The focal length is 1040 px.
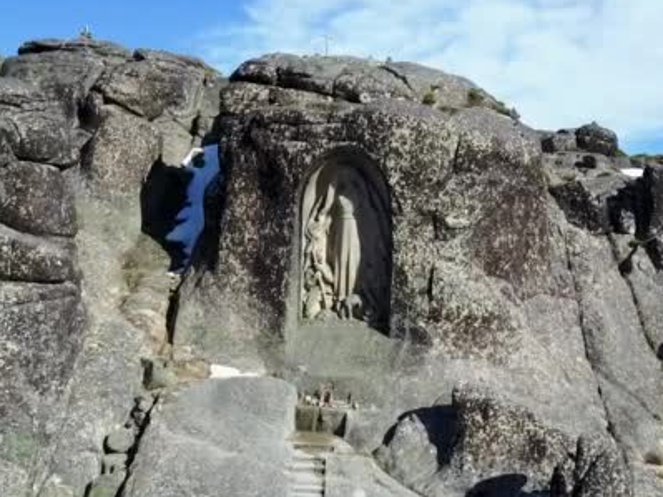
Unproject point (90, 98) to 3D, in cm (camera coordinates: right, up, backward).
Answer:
(-595, 370, -2588)

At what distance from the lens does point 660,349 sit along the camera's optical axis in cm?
2359

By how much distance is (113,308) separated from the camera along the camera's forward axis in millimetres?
22046

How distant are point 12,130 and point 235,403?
644 centimetres

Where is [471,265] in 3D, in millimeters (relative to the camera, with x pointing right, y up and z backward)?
(2899, -345, -21498)

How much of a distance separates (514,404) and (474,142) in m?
5.95

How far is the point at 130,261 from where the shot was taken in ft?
79.6

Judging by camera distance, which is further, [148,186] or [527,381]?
[148,186]

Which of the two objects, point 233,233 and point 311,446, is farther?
point 233,233

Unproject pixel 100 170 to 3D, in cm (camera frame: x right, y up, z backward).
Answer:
(-551, 186, -2498)

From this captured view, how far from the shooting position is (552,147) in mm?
34347

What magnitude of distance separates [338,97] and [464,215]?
221 inches

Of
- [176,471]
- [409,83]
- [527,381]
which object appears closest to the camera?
[176,471]

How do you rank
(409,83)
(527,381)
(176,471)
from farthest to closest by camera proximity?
(409,83) → (527,381) → (176,471)

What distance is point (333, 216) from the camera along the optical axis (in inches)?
884

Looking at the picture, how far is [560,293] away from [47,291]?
427 inches

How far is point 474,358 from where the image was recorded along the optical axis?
20875mm

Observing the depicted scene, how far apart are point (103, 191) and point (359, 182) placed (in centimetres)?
659

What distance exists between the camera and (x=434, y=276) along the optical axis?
21.2m

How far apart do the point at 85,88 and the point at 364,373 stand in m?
11.1

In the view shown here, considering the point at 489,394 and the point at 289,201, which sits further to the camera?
the point at 289,201

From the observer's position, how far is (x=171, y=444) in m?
17.7

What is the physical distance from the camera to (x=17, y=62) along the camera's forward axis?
28.4 metres
